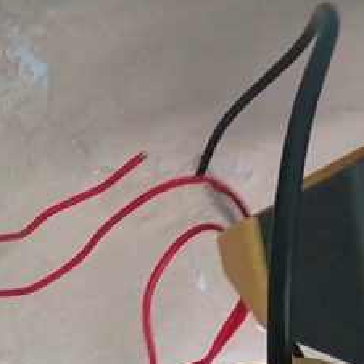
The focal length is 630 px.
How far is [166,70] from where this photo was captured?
1.064 ft

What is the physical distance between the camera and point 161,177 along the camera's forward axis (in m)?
0.319

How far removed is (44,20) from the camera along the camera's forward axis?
0.993 ft

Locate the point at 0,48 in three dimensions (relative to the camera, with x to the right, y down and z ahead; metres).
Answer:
(-0.081, -0.060, 0.295)

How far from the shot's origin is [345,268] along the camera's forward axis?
16.5cm

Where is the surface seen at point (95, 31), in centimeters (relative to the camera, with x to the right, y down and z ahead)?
(-4.1, -7.3, 31.2)

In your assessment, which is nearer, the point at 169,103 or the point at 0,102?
the point at 0,102

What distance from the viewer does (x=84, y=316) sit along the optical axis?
0.301 meters

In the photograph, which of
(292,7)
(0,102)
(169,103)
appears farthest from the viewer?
(292,7)

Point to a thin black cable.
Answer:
[292,183]

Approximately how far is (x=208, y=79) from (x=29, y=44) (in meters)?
0.090

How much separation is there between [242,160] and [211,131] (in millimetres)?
23

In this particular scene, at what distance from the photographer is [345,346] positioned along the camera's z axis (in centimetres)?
17.0

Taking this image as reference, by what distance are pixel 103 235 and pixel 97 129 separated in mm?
51

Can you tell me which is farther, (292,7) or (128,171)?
(292,7)

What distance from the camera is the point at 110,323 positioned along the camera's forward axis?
0.305 meters

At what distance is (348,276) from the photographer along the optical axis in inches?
6.47
